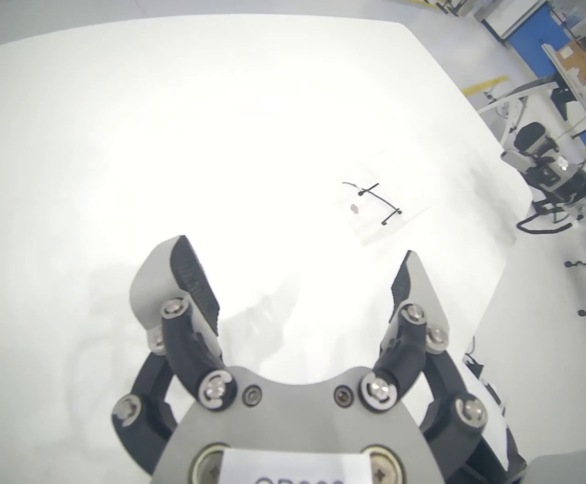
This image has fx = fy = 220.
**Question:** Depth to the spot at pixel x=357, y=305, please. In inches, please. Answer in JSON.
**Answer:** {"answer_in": 9.4}

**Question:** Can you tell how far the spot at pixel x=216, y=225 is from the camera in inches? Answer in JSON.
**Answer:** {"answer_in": 8.2}

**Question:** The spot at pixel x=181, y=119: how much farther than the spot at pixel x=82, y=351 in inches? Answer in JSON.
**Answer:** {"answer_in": 3.2}

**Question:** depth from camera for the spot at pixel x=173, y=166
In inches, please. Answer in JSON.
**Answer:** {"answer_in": 8.1}

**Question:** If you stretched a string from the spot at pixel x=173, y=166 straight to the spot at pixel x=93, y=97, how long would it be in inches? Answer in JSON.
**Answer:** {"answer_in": 4.0}

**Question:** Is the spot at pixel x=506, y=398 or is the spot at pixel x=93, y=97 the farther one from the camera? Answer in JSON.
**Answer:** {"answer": "spot at pixel x=506, y=398"}

